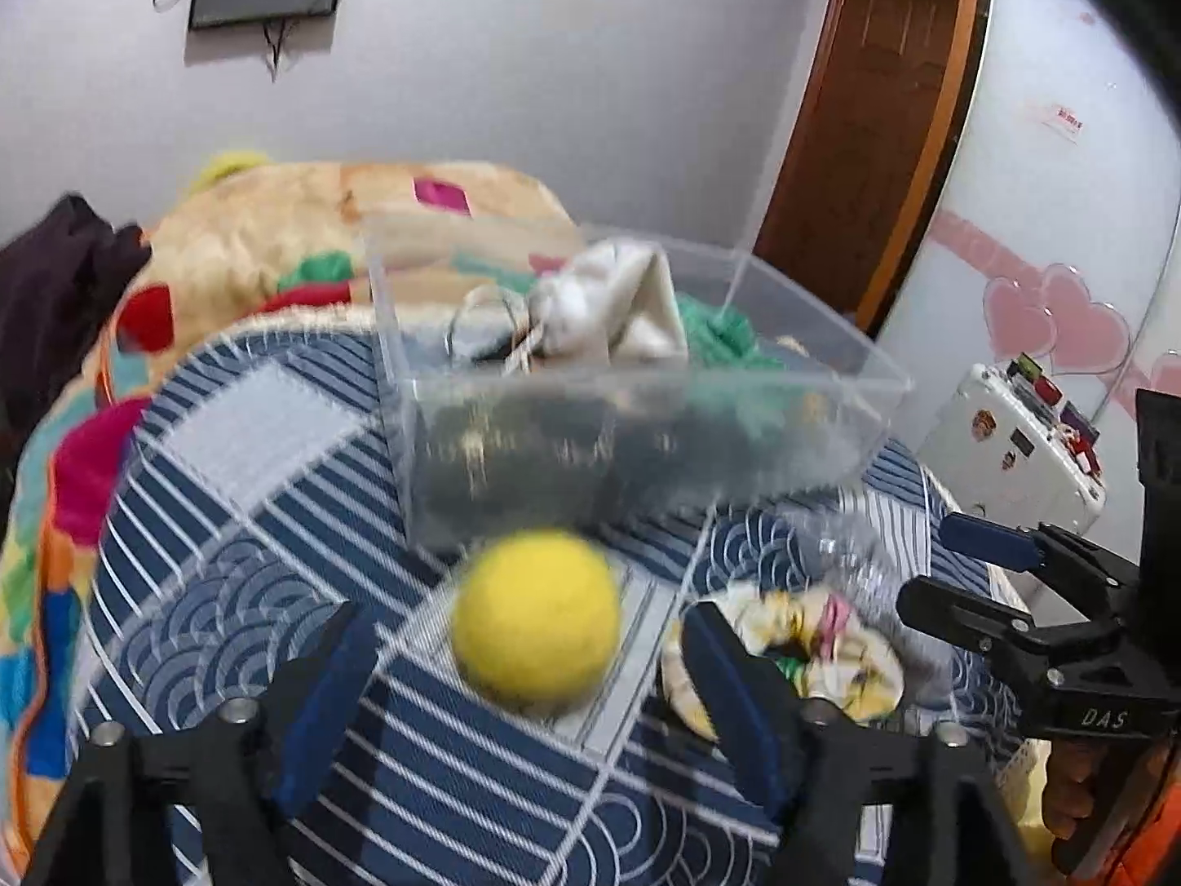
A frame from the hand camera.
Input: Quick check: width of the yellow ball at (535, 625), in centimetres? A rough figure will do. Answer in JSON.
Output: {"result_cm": 5}
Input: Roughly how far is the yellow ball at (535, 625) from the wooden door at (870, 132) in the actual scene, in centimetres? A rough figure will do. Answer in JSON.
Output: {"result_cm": 225}
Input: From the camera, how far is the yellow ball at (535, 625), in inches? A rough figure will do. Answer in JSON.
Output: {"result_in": 5}
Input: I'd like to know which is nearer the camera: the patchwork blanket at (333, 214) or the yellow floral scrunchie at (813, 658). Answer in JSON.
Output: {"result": "yellow floral scrunchie"}
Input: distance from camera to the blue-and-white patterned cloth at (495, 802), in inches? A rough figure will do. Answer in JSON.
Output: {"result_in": 5}
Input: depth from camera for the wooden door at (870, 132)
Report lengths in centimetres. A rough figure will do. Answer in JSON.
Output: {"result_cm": 126}
